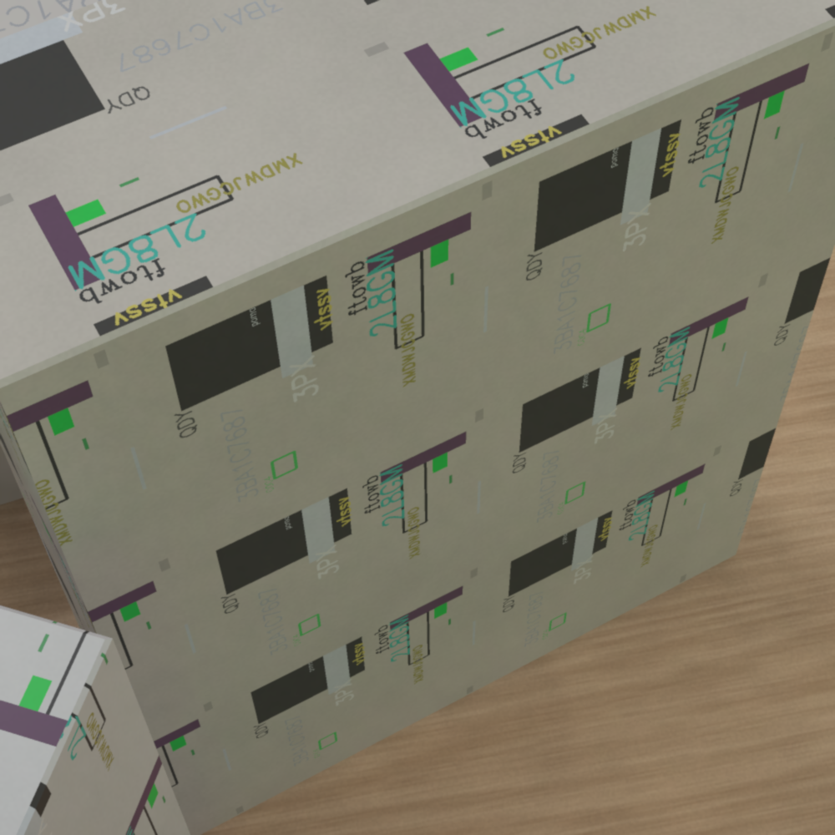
[request] Tell me the distance from the viewpoint to the surface at (292, 450).
[reply] 28.2 cm
[request] Find the depth of the surface at (318, 433).
[reply] 28.2 cm
[request] Please compute the straight-line distance between the surface at (457, 516) and the surface at (562, 222).
[reply] 8.4 cm
[request] For the log: distance between the surface at (675, 399) and the surface at (318, 433)?
[reply] 9.4 cm
[request] Say the depth of the surface at (778, 312).
[reply] 33.6 cm
[request] Which is the closer of the two, the surface at (562, 222) or the surface at (675, 399)?
[reply] the surface at (562, 222)
[request] The surface at (228, 672) from the surface at (778, 312), distance?
[reply] 13.4 cm
